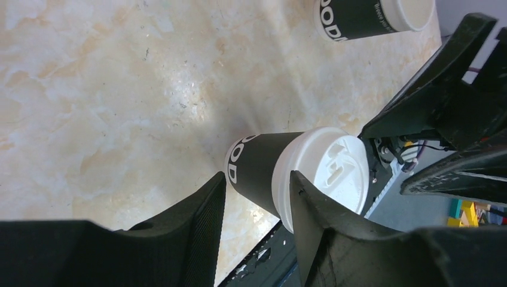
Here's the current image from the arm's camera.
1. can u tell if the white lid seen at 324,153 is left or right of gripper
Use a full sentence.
The white lid seen at 324,153 is positioned to the gripper's right.
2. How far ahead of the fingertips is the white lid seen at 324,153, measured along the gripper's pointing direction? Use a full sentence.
The approach depth from the fingertips to the white lid seen at 324,153 is about 0.024m.
